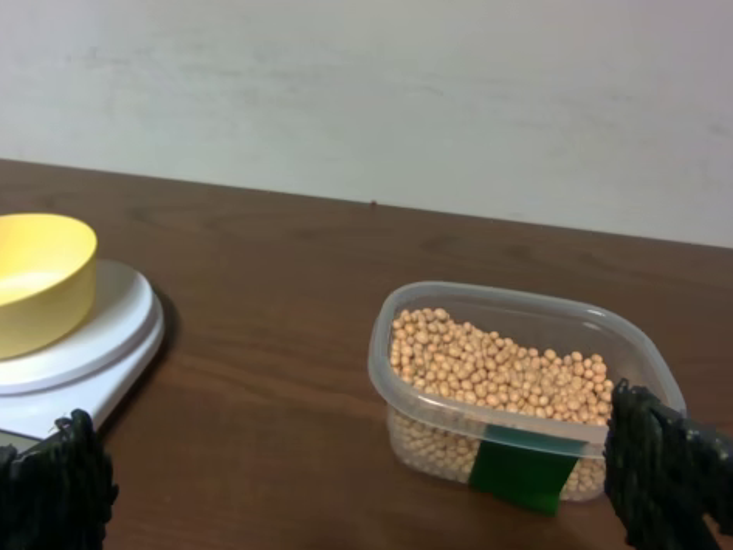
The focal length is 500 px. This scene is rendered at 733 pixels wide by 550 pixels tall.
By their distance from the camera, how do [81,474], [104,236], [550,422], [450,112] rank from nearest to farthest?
[81,474]
[550,422]
[104,236]
[450,112]

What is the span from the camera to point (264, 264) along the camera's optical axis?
0.479 m

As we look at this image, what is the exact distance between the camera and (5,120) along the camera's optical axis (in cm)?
63.0

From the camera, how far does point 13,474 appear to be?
0.069m

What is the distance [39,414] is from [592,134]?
0.559 metres

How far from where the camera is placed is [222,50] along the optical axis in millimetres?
553

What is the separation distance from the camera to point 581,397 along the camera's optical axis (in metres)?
0.289

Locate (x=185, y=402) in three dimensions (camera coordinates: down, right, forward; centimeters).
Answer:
(8.3, -11.9, 32.3)

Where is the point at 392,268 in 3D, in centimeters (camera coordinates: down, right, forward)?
(-0.6, 2.5, 49.3)

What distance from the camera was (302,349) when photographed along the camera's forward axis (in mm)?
378

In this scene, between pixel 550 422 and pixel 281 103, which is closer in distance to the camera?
pixel 550 422

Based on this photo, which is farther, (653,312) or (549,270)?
(549,270)

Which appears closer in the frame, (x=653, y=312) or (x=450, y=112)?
(x=653, y=312)

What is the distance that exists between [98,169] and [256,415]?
49.5 cm

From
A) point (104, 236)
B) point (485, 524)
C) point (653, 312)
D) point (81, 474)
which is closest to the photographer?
point (81, 474)

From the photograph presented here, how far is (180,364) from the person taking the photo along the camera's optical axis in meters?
0.351

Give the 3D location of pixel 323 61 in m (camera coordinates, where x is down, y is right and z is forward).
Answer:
(-0.234, -0.048, 0.545)

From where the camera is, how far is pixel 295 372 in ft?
1.168

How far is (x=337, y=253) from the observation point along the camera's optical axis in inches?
20.03

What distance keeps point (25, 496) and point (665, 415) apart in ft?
0.320

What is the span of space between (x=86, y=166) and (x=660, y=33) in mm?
681

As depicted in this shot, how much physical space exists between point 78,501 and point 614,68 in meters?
0.581

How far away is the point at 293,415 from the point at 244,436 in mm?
34
